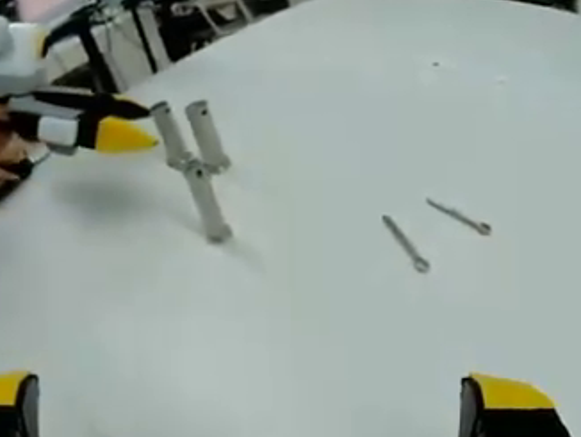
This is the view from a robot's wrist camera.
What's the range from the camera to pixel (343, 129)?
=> 351 mm.
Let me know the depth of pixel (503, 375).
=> Depth: 155 mm.
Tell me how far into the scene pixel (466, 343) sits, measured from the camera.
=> Somewhere near 173 mm.
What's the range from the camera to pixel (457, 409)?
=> 149 mm.
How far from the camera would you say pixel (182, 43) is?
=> Looks like 2398 mm.
